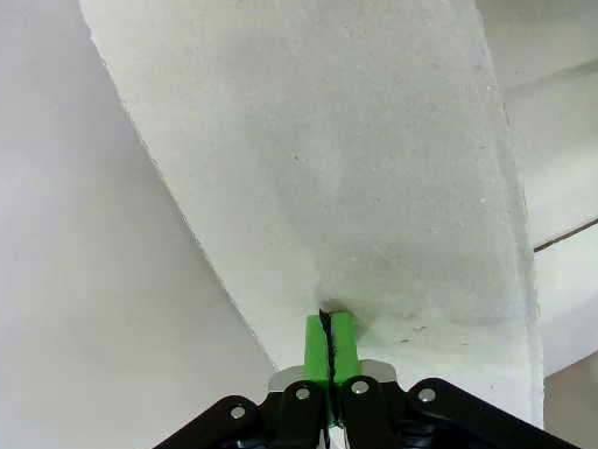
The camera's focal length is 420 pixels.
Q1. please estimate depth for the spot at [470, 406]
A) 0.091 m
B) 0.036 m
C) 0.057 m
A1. A

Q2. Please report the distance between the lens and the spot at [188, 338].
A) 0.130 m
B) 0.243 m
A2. B

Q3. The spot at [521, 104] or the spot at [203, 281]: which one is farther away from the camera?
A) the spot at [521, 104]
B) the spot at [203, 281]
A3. B

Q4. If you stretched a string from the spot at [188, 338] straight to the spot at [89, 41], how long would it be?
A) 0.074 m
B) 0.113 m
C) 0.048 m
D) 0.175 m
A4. D

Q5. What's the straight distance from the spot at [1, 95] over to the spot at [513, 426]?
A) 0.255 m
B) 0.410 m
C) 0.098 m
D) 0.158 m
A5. A

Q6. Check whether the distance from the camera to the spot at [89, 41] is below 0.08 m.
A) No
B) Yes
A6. A

